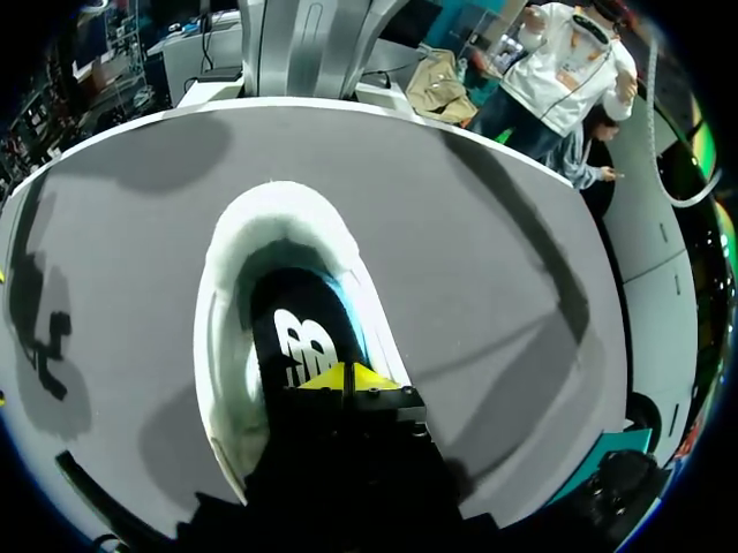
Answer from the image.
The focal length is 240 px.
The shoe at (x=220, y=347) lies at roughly 0.08 metres from the camera.
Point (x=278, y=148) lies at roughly 0.22 metres from the camera.
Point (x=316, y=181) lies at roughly 0.22 metres from the camera.
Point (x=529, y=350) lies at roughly 0.22 metres from the camera.
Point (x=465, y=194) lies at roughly 0.28 metres from the camera.
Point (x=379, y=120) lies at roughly 0.29 metres from the camera.
